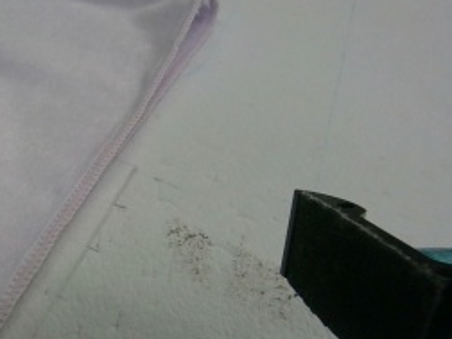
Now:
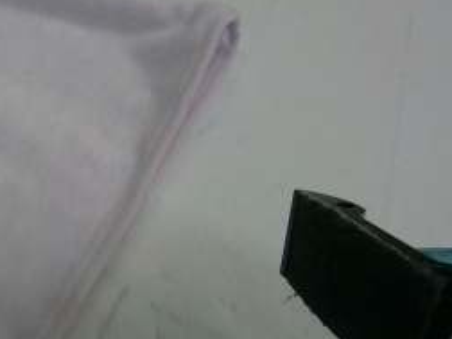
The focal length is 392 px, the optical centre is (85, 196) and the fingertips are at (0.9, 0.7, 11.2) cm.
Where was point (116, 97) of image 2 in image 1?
[124, 49]
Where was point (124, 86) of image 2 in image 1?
[130, 42]
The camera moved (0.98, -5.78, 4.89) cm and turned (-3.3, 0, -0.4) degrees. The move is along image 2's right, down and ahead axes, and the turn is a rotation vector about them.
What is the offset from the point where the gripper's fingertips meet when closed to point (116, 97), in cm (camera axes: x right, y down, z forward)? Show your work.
In image 1: (124, 49)
Lens distortion: small
Without the rotation = (124, 49) rotated by (3.3, 0, 0.4) degrees = (126, 23)
Shift in y = 23 - 97 = -74 px
Pixels from centre = 23 - 196 = -173 px
Depth = (focal length * move down - pixels from centre * move ahead) / shift = (392 * (-5.78) - (-173) * 4.89) / (-74) = (-2265.76 - (-845.97)) / (-74) = -1419.79 / (-74) = 19.2 cm
Right of the camera = (x - centre x) * depth / focal length = (116 - 85) * 19.2 / 392 = 1.5 cm
Down from the camera = (y - centre y) * depth / focal length = (97 - 196) * 19.2 / 392 = -4.8 cm
Offset = (right, down, depth) - fingertips = (1.5, -4.8, 19.2) - (0.9, 0.7, 11.2) = (0.6, -5.5, 8.0) cm
Between the fingers? no
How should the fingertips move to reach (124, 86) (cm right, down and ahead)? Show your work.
In image 1: (130, 42)
Lens distortion: small
Without the rotation = (130, 42) rotated by (3.3, 0, 0.4) degrees = (132, 16)
Shift in y = 16 - 86 = -70 px
Pixels from centre = 16 - 196 = -180 px
Depth = (focal length * move down - pixels from centre * move ahead) / shift = (392 * (-5.78) - (-180) * 4.89) / (-70) = (-2265.76 - (-880.2)) / (-70) = -1385.56 / (-70) = 19.8 cm
Right of the camera = (x - centre x) * depth / focal length = (124 - 85) * 19.8 / 392 = 2.0 cm
Down from the camera = (y - centre y) * depth / focal length = (86 - 196) * 19.8 / 392 = -5.6 cm
Offset = (right, down, depth) - fingertips = (2.0, -5.6, 19.8) - (0.9, 0.7, 11.2) = (1.1, -6.3, 8.6) cm
Between the fingers? no
